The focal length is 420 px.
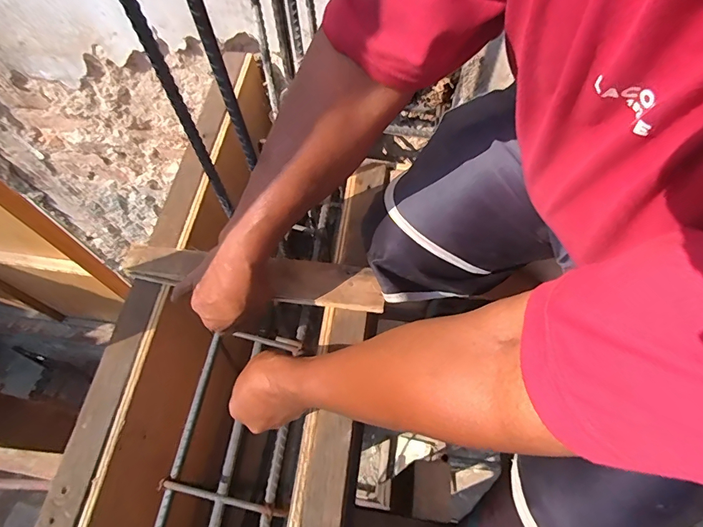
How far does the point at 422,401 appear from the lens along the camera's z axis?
0.793 ft

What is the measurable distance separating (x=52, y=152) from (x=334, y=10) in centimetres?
106.6

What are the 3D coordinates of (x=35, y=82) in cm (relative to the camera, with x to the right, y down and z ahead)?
(-65.3, -37.3, 85.9)

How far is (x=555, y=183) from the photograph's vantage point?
0.345m

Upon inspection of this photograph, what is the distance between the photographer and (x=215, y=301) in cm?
44.6

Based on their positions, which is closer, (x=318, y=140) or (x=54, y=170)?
(x=318, y=140)

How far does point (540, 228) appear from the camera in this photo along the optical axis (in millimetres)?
467

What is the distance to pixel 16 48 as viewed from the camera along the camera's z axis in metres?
0.783

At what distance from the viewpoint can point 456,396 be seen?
0.225m

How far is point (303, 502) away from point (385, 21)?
43.7 cm

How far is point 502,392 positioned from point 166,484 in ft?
1.371

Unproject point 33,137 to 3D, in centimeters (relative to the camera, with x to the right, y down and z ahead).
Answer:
(-77.9, -30.8, 101.9)

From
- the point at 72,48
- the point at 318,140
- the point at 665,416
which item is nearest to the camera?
the point at 665,416

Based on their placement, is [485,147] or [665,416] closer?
[665,416]

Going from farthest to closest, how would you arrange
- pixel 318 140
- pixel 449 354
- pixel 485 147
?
pixel 485 147 → pixel 318 140 → pixel 449 354

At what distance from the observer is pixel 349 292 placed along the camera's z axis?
0.509m

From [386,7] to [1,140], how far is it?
46.25 inches

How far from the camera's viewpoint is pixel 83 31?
73.0 cm

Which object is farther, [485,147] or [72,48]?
[72,48]

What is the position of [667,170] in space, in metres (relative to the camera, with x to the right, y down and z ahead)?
(0.145, -0.042, 0.190)

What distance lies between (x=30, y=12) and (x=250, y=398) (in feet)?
2.541

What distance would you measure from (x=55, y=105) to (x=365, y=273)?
0.855 meters

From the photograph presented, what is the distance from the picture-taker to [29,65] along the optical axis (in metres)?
0.817
